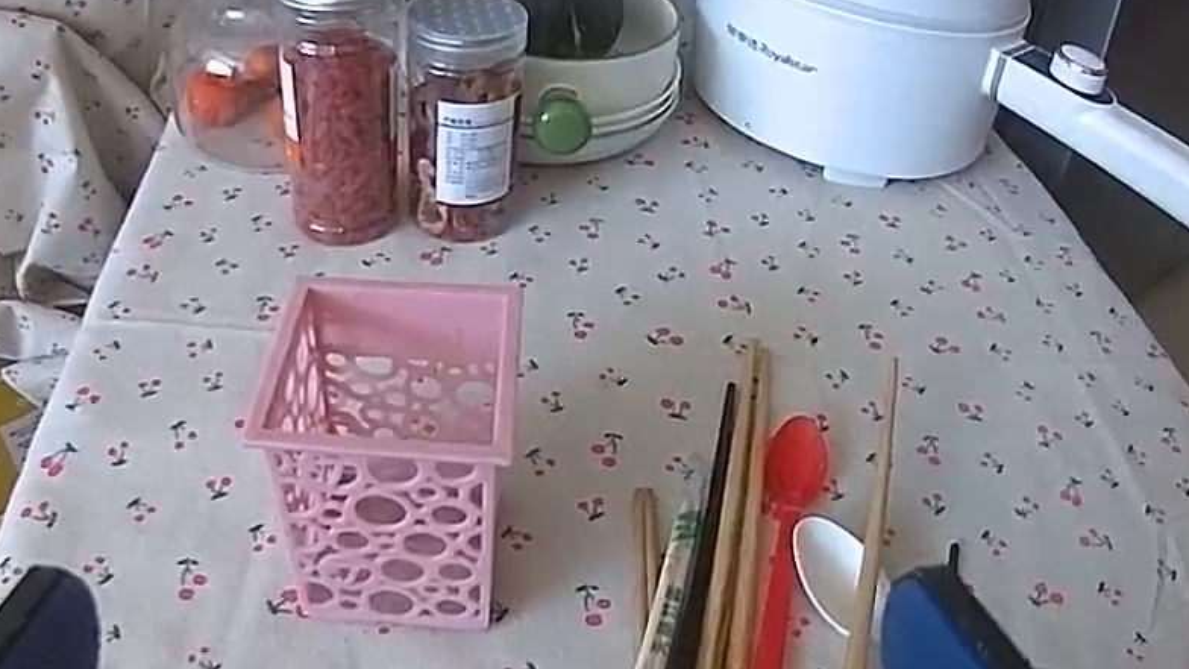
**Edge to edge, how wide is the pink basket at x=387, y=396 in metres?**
0.073 m.

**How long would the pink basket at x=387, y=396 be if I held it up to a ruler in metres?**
0.119 m.

